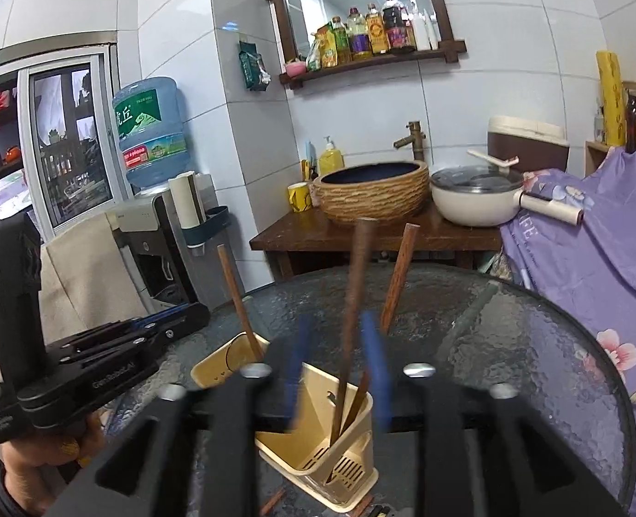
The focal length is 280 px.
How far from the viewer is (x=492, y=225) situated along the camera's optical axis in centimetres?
65.5

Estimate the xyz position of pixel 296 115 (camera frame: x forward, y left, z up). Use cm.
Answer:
(116.3, 10.6, 64.0)

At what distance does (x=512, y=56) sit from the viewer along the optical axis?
26.28 inches

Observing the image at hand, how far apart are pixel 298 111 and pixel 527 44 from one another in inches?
41.05

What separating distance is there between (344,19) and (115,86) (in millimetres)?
1022

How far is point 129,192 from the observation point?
101.1 cm

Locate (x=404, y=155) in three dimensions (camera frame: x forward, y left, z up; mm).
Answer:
(1061, -348, 417)

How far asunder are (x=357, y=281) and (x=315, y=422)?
170 mm

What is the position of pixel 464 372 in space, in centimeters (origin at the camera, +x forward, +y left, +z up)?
(32.3, -19.4, -15.6)

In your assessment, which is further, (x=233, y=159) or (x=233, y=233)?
(x=233, y=233)

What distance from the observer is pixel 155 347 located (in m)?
0.133

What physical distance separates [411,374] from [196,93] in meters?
1.112

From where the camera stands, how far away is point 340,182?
104.0cm

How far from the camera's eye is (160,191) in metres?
0.812

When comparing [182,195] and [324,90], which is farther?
[324,90]

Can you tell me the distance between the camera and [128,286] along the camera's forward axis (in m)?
1.003

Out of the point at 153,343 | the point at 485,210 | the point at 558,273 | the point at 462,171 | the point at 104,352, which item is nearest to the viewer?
the point at 104,352

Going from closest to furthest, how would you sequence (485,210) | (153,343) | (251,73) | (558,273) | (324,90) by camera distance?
(153,343)
(558,273)
(485,210)
(251,73)
(324,90)

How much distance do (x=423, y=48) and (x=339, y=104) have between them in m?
0.432

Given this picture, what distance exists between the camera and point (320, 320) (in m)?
0.506

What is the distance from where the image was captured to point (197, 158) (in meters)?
0.987

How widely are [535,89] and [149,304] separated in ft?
6.003

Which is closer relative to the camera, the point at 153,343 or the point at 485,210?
the point at 153,343
